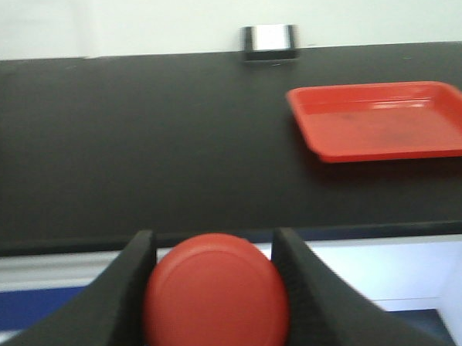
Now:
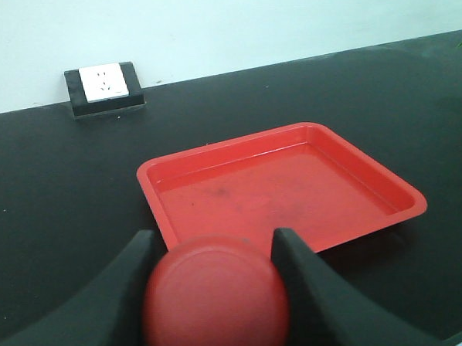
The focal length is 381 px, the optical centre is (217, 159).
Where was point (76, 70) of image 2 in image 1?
[252, 26]
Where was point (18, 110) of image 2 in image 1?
[204, 53]
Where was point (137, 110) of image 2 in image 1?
[291, 61]
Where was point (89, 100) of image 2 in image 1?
[257, 49]
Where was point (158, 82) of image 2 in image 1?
[311, 45]
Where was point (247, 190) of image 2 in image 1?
[372, 119]
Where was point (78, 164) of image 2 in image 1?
[245, 88]
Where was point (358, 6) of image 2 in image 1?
out of view
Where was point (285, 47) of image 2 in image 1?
[436, 28]
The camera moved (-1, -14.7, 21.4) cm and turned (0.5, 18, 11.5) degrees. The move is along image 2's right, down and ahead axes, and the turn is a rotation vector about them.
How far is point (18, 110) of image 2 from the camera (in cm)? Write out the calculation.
In image 1: (204, 53)
Lens distortion: small
Corrected for the turn = (204, 53) rotated by (-0.5, -18, -11.5) degrees = (57, 67)
Shift in y = 67 - 110 = -43 px
Pixels from centre = 67 - 159 = -92 px
Depth = (focal length * move down - pixels from centre * move ahead) / shift = (381 * (-14.7) - (-92) * 21.4) / (-43) = (-5600.7 - (-1968.8)) / (-43) = -3631.9 / (-43) = 84.5 cm
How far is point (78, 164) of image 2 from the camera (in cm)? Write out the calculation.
In image 1: (245, 88)
Lens distortion: small
Corrected for the turn = (245, 88) rotated by (-0.5, -18, -11.5) degrees = (109, 97)
Shift in y = 97 - 164 = -67 px
Pixels from centre = 97 - 159 = -62 px
Depth = (focal length * move down - pixels from centre * move ahead) / shift = (381 * (-14.7) - (-62) * 21.4) / (-67) = (-5600.7 - (-1326.8)) / (-67) = -4273.9 / (-67) = 63.8 cm
